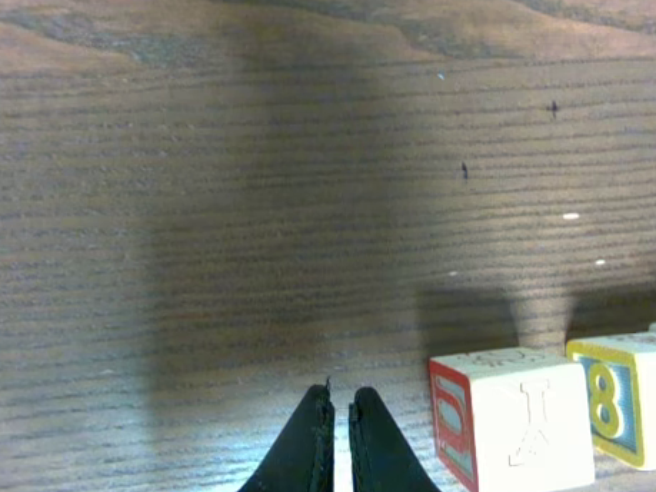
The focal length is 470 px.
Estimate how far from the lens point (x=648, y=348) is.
about 0.119 metres
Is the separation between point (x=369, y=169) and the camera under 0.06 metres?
no
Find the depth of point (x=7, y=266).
about 0.123 metres
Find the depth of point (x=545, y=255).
about 0.144 metres
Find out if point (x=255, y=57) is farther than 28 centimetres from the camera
no
